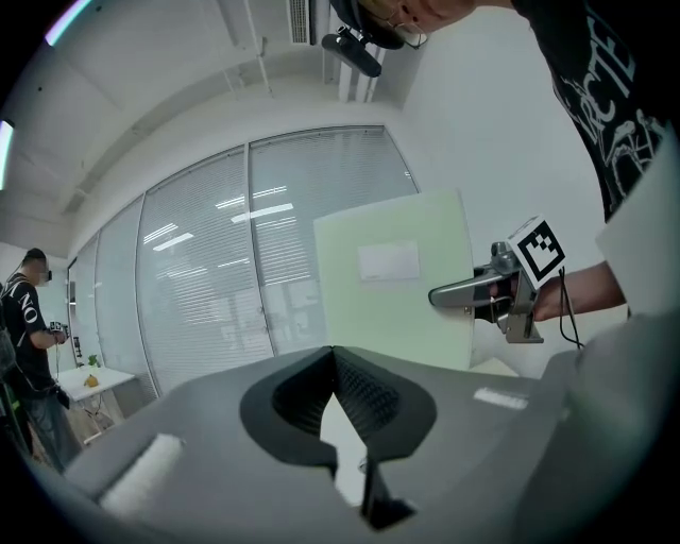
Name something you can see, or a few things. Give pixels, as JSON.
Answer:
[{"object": "paler rectangular label", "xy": [388, 259]}]

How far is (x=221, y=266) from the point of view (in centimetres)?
81.6

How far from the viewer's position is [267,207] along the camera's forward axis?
34.74 inches

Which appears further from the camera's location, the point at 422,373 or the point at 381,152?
the point at 381,152

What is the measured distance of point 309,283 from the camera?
84.9cm

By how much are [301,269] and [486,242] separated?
41.34 inches

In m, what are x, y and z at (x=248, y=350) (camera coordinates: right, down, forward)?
(-0.507, 0.439, 0.774)

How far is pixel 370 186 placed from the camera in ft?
3.111

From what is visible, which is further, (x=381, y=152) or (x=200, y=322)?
(x=381, y=152)

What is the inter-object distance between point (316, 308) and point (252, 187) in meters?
0.863

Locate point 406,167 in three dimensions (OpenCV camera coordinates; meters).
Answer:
(0.489, -0.761, 0.996)

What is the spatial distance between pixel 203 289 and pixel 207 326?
0.224 meters

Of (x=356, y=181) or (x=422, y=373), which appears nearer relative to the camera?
(x=422, y=373)

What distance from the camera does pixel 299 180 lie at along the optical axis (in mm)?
923

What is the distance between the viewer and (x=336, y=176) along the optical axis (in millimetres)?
943

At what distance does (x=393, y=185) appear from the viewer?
0.961 metres

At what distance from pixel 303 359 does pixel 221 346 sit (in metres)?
1.024

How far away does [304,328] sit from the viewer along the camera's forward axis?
821mm
